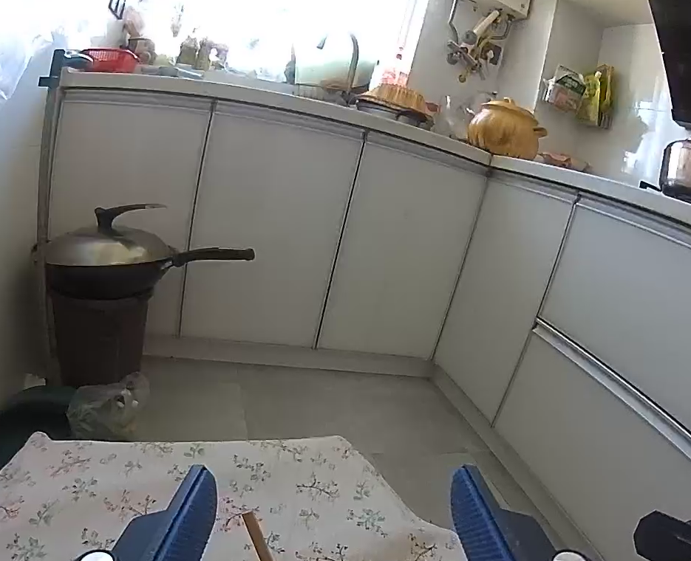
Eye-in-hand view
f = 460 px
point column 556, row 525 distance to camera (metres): 0.865
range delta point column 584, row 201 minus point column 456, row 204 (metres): -0.376
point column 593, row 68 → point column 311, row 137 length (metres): 1.271
